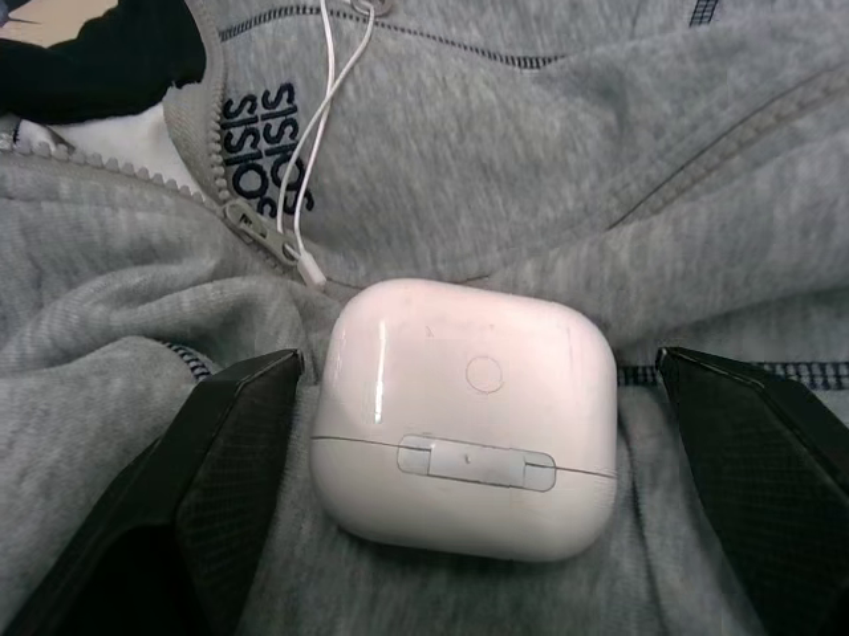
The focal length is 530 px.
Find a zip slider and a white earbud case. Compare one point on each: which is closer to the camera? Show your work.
Zip slider: at (240, 215), depth: about 13.2 cm
White earbud case: at (464, 429), depth: about 8.0 cm
Comparison: 8.0 < 13.2
Closer: white earbud case
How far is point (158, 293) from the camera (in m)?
0.103
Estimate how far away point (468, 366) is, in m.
0.086
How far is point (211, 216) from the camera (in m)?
0.123
